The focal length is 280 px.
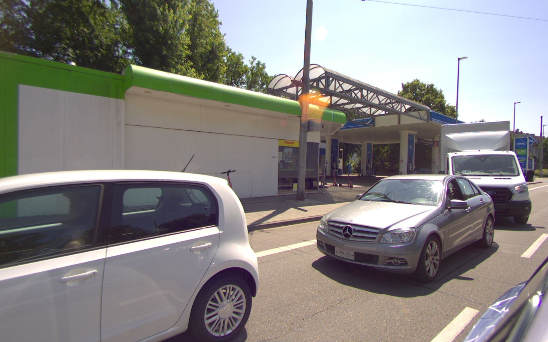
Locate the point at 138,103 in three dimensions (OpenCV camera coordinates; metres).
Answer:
(-4.01, -1.90, 8.65)

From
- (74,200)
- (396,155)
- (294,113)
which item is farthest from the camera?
(396,155)

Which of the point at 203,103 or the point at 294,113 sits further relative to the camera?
the point at 294,113

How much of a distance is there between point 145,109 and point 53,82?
7.54 feet

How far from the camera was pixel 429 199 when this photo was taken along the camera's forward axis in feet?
17.4

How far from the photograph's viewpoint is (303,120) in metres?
11.5

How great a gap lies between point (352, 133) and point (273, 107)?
21.5 meters

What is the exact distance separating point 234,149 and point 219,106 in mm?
1658

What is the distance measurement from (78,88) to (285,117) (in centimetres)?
756

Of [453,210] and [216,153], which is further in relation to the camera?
[216,153]

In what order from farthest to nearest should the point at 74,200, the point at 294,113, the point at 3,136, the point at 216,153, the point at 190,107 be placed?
the point at 294,113
the point at 216,153
the point at 190,107
the point at 3,136
the point at 74,200

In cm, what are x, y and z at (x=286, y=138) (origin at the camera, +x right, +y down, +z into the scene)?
(73, -127, 1255)

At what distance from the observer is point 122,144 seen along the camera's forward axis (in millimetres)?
8194

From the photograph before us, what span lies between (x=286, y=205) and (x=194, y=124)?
4.27 m

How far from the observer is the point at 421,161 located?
51.2m

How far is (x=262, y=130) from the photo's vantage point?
11.7 meters

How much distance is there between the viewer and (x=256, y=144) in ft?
37.8

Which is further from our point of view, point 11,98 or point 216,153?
point 216,153

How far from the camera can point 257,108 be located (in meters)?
10.3

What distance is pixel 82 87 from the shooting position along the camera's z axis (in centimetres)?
755

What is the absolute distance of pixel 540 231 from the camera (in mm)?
6992

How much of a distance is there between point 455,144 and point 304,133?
219 inches

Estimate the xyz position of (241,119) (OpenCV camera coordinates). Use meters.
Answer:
(-1.12, -1.81, 11.04)
